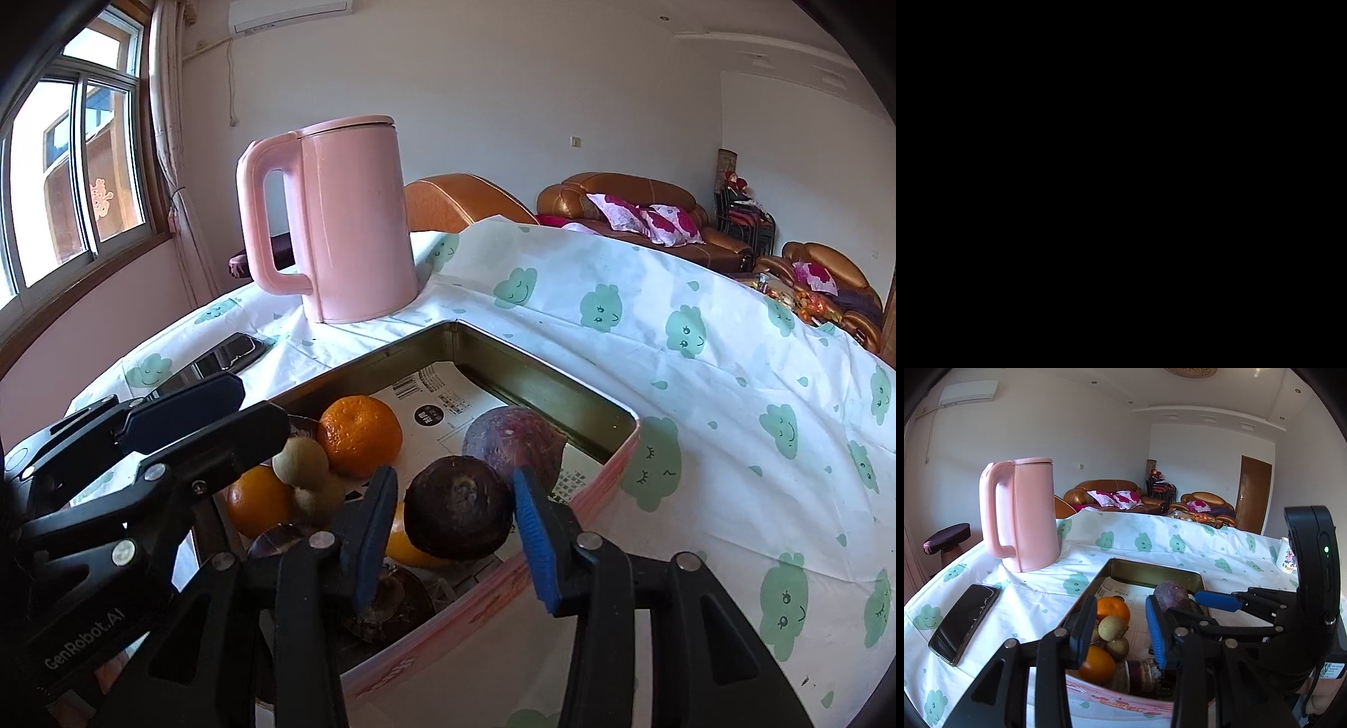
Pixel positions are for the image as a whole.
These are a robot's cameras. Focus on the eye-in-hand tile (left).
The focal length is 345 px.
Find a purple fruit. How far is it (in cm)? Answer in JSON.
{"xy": [513, 443], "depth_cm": 14.3}
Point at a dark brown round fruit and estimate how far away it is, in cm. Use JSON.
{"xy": [457, 507], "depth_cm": 10.6}
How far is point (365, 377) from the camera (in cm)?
21.4
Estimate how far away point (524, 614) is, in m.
0.123
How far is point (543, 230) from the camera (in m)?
0.375
